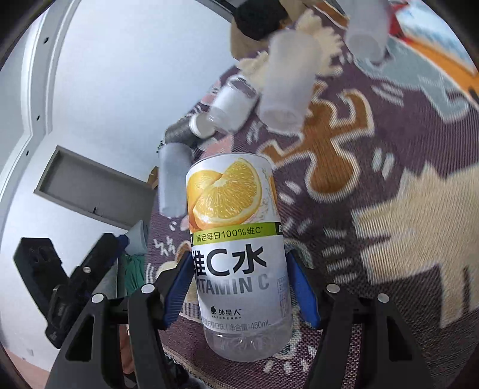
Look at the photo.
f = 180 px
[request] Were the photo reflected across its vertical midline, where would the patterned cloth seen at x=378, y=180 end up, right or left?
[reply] left
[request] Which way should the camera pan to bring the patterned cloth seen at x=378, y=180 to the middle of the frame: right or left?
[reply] right
